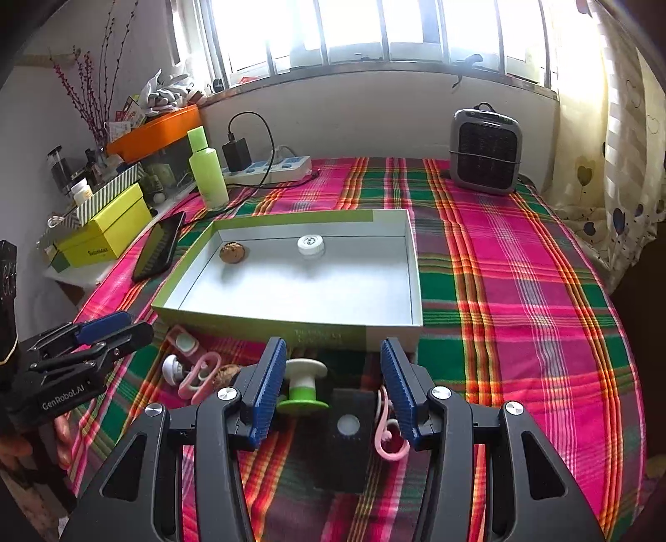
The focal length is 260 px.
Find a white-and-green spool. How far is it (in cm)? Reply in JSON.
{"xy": [301, 386], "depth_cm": 14.8}
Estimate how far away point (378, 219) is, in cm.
26.7
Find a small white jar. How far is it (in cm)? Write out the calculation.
Pixel: (311, 246)
Edge pixels: (298, 249), (324, 243)
Apparent size = √((324 − 298)² + (249 − 243)²) = 27 px
Physical size ≈ 2.7 cm
Depth = focal length × physical size / apparent size = 260 × 2.7 / 27 = 26.0 cm
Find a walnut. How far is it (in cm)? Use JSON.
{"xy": [233, 252], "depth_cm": 26.8}
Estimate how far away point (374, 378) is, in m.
0.17
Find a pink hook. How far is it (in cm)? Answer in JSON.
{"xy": [384, 434], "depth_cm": 12.7}
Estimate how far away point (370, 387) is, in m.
0.17
